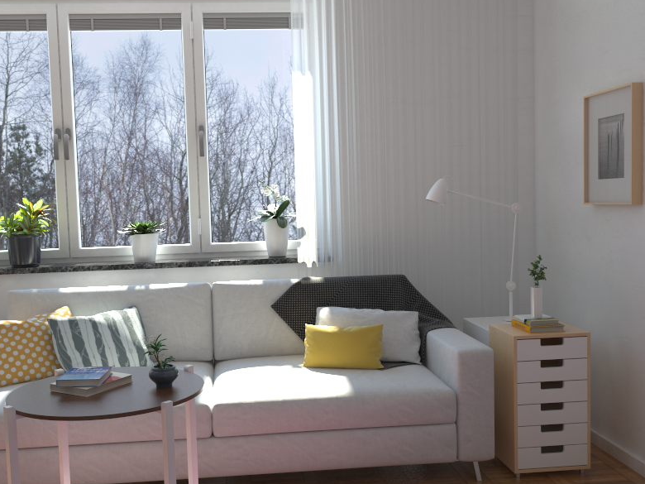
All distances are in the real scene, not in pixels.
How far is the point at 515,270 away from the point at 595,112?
109 cm

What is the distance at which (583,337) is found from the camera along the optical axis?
10.7 ft

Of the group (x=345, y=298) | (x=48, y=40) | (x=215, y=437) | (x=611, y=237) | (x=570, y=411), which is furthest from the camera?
(x=48, y=40)

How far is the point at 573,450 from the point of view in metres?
3.28

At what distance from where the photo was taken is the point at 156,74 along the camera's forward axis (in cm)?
427

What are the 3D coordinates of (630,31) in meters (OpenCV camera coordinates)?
(1.36, -0.92, 3.30)

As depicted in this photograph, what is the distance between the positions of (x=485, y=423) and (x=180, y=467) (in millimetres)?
1313

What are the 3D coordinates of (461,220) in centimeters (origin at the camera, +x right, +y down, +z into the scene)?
(79, -12, 421)

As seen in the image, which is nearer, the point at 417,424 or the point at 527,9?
the point at 417,424

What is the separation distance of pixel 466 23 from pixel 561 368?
2.00 m

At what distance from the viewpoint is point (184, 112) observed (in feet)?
14.1

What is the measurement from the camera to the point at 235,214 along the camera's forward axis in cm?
438

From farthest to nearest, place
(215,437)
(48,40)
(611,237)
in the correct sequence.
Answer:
(48,40), (611,237), (215,437)

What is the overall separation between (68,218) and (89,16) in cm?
116

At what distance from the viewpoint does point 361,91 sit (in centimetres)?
409

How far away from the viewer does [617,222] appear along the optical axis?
3458mm

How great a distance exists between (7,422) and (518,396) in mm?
2113

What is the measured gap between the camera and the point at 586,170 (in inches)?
143

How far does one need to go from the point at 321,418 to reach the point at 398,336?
693 millimetres

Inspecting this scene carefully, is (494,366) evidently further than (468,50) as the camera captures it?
No

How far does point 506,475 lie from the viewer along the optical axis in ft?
10.9

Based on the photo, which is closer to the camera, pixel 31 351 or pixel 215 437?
pixel 215 437

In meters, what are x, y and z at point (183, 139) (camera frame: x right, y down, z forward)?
(-0.82, -0.61, 4.31)
